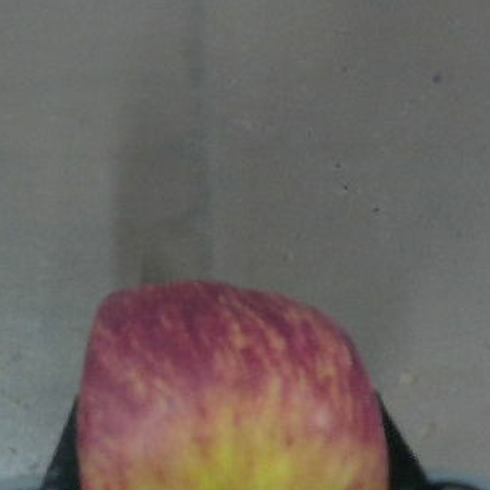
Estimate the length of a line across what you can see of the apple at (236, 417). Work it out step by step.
Real size ≈ 4.9 cm
Edges: (78, 417), (381, 417)
Size in the image = 381 - 78 = 303 px
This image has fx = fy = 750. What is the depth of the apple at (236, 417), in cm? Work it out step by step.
Depth = focal length * real size / size in the image = 750 * 4.9 / 303 = 12.1 cm
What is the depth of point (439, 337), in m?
0.19
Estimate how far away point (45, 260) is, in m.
0.19
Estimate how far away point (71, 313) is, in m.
0.19
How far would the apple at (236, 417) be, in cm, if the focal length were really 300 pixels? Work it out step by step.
Depth = focal length * real size / size in the image = 300 * 4.9 / 303 = 4.9 cm
